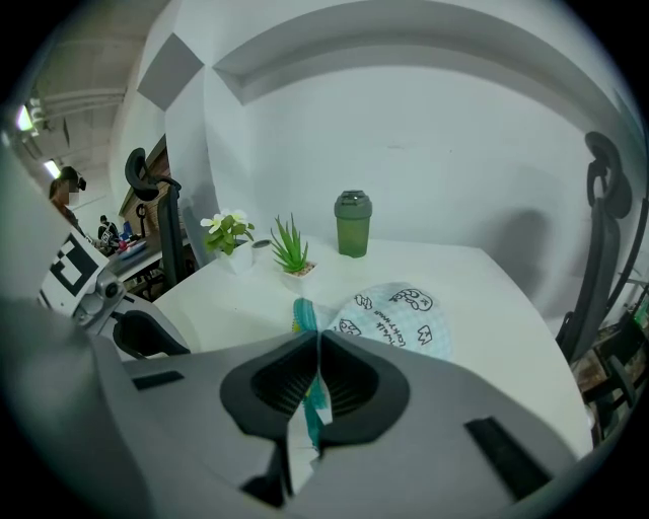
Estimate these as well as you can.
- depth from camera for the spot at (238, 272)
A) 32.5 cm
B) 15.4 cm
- A
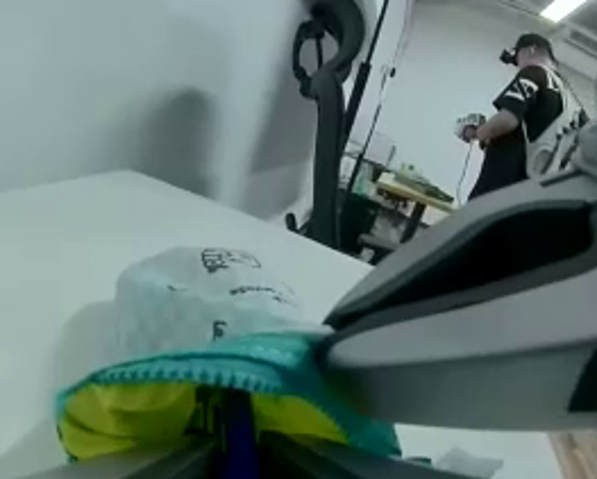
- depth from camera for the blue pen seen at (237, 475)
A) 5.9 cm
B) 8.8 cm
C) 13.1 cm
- B
